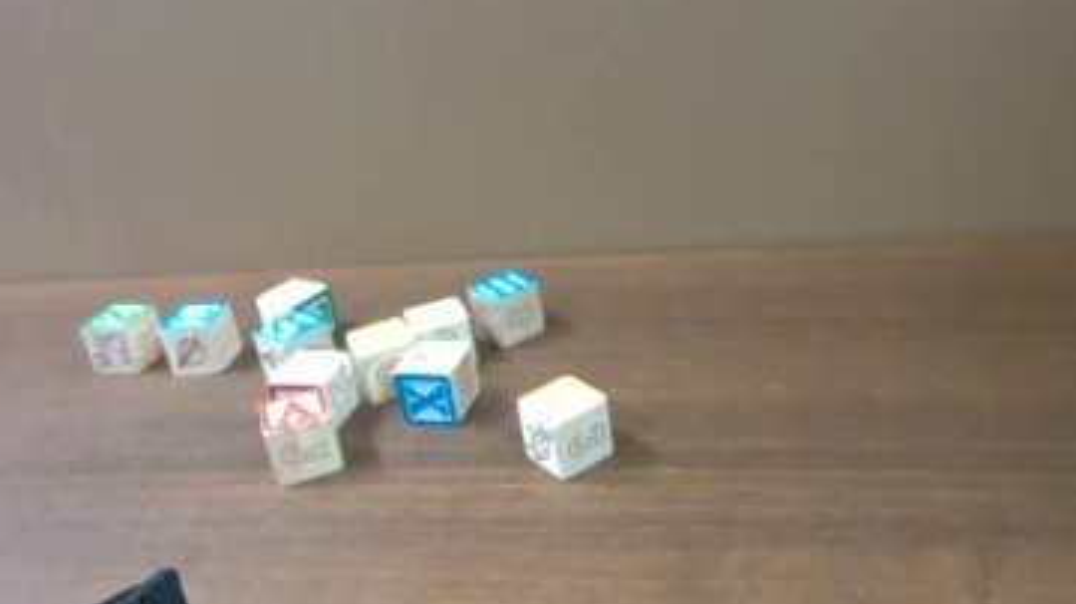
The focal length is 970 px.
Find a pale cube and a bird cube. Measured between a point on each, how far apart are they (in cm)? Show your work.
Pale cube: pixel (297, 420), depth ≈ 43.6 cm
Bird cube: pixel (124, 327), depth ≈ 54.8 cm
Gap in the image plane ≈ 14.5 cm
Depth gap = 54.8 − 43.6 = 11.2 cm
Straight-line distance = √(gap in the image plane² + depth gap²) = √(14.5² + 11.2²) = 18.3 cm
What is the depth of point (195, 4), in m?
0.604
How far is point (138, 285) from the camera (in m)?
0.673
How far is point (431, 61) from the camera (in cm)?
60.6
